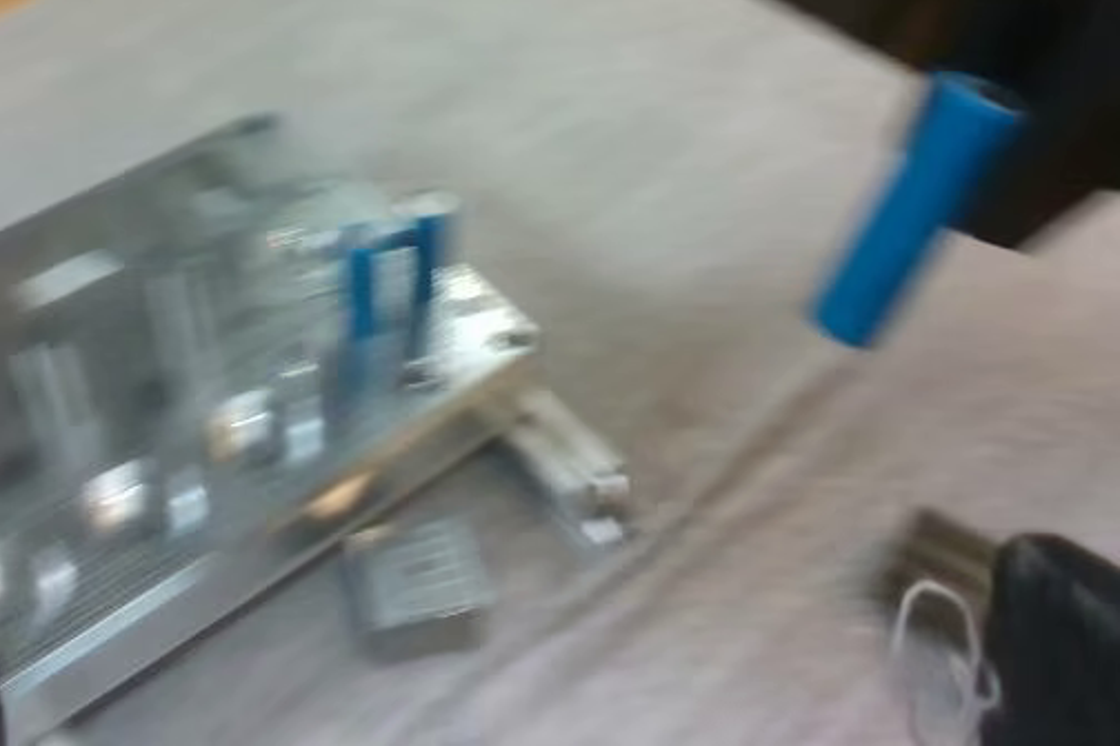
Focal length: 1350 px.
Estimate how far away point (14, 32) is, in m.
0.74
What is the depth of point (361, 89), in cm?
71.4
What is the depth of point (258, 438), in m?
0.49
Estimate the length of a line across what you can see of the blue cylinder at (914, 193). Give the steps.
Real size ≈ 6.6 cm
Opposite edges: (823, 330), (987, 84)
Size in pixels = sqrt((987 - 823)^2 + (330 - 84)^2) = 296 px
